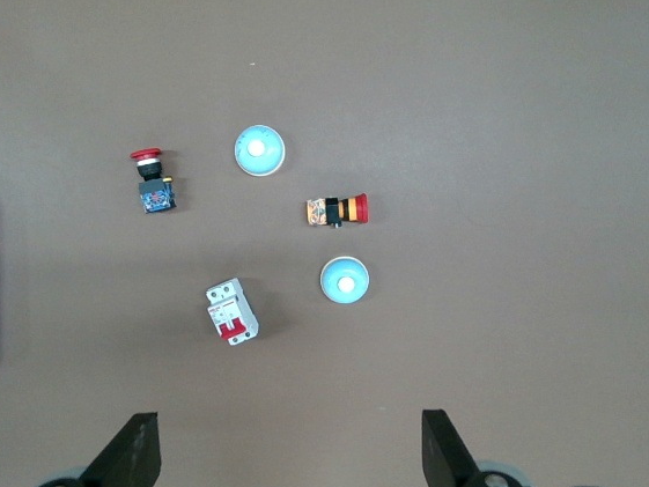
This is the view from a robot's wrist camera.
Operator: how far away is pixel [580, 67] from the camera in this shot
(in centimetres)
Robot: 58.0 centimetres
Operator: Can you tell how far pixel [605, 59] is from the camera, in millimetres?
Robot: 579 millimetres
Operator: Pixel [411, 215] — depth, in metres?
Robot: 0.597 metres
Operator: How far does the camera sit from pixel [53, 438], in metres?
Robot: 0.618 metres
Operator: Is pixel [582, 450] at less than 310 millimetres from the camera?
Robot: no
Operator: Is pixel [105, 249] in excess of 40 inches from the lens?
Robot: no
